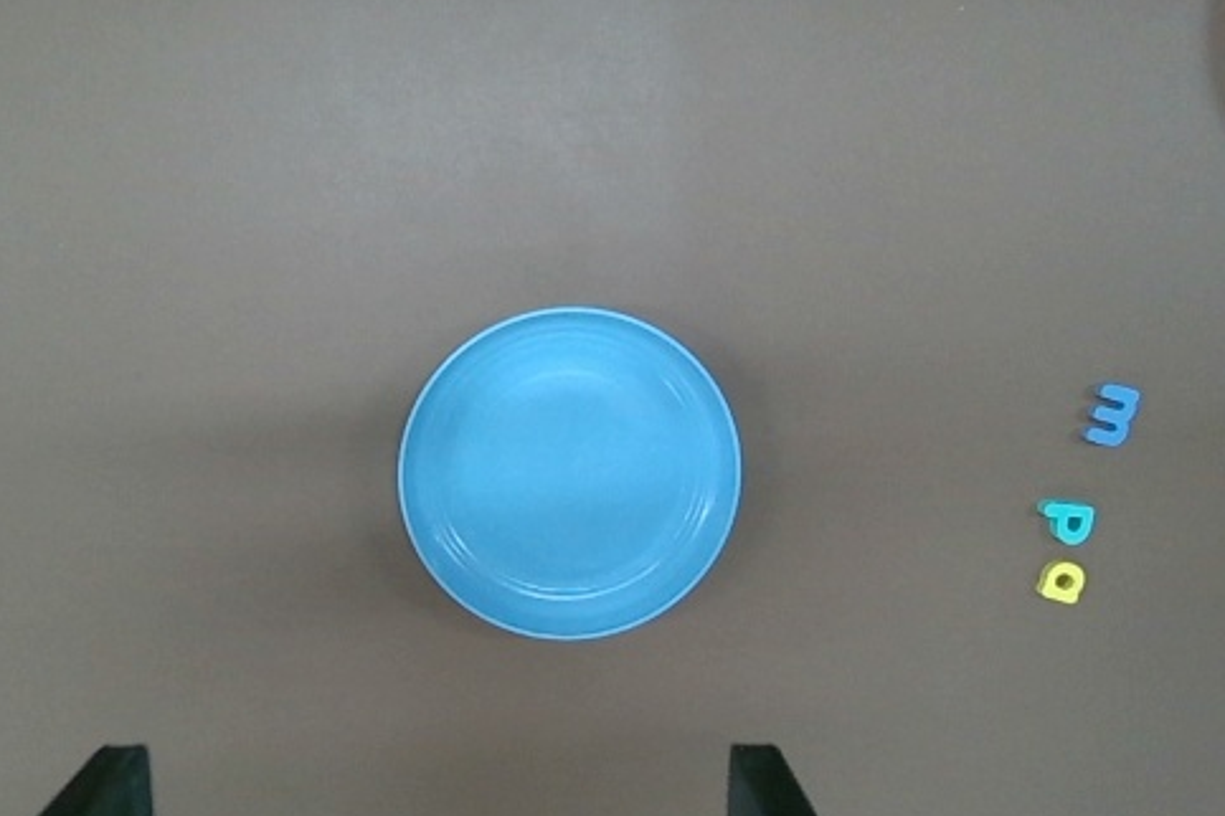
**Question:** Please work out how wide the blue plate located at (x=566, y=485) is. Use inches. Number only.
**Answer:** 7.7

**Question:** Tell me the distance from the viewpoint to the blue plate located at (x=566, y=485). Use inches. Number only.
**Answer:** 23.0

